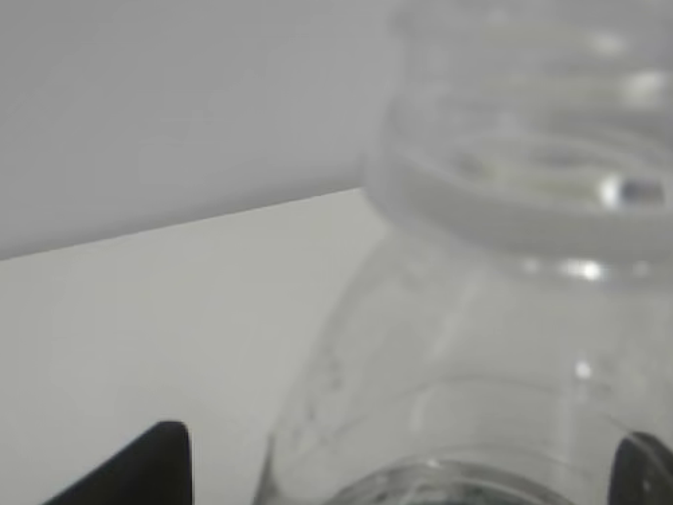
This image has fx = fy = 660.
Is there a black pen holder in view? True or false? false
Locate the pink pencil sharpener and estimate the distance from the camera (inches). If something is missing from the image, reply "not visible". not visible
